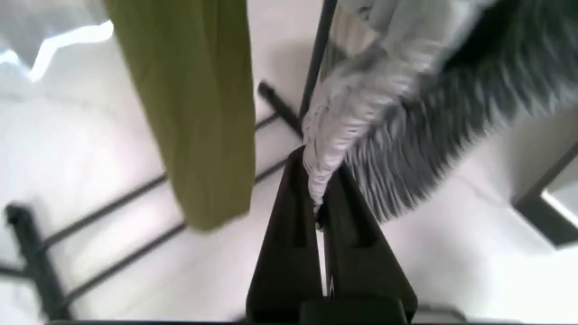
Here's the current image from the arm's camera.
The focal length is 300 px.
Q1. How far is the spot at column 219, row 301 from me, looking through this camera? A rough figure will do.
A1. approx. 0.67 m

Q2. Depth order question: does the spot at column 271, row 51 come after the spot at column 287, row 114 going away from the camera?
A2. yep

Q3. What's the depth of the spot at column 107, row 276 in this frame? A rough figure will do.
A3. approx. 0.65 m

Q4. Can you tell how far the spot at column 16, row 198 is from the camera? A rough figure will do.
A4. approx. 0.71 m

Q5. Distance of the spot at column 45, row 174 from the lens? A rough figure will do.
A5. approx. 0.75 m

Q6. I need to know if the spot at column 120, row 78 is closer than 0.6 m to the camera.
A6. nope

